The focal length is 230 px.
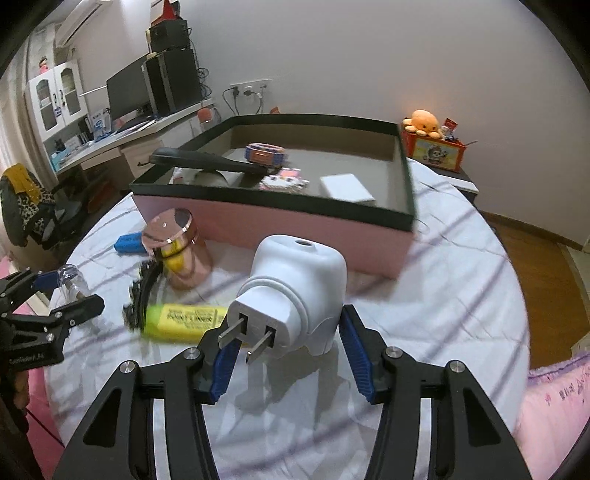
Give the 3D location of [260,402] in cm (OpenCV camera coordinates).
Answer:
(-1.7, 8.2, 10.6)

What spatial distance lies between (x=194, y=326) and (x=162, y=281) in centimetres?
6.8

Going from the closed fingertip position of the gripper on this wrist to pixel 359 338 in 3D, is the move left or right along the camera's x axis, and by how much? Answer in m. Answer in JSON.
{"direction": "right", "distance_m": 0.027}

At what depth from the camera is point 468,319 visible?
0.397 feet

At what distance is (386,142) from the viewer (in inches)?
10.88

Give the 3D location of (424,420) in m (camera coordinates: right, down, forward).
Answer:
(0.074, 0.092, 0.083)

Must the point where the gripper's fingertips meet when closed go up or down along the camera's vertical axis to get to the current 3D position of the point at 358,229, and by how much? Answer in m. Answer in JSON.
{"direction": "up", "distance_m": 0.051}

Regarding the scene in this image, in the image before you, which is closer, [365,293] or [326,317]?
[326,317]

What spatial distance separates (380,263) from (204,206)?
14.2cm

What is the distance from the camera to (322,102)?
3.325 feet

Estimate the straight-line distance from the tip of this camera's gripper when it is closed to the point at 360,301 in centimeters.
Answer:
4.9

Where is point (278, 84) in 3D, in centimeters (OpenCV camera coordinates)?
(-6.7, -90.5, 97.5)

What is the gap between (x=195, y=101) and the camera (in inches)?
38.33

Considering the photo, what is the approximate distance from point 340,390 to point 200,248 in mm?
137

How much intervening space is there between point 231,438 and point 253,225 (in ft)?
0.47

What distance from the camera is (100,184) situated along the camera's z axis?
1593 millimetres

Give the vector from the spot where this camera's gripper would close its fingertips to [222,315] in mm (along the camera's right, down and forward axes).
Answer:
(-44, 3, 8)

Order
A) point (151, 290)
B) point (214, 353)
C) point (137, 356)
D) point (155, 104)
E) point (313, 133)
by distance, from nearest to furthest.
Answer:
point (214, 353) → point (137, 356) → point (151, 290) → point (313, 133) → point (155, 104)

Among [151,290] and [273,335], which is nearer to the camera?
[273,335]

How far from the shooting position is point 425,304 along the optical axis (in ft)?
0.45

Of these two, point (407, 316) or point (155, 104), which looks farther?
point (155, 104)

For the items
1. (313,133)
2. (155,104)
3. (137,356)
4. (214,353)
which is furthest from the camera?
(155,104)

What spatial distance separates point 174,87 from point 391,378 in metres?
1.29

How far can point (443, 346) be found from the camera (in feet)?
0.37

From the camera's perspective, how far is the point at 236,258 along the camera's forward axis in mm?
185

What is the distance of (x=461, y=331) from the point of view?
0.12 metres

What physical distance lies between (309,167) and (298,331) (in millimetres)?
242
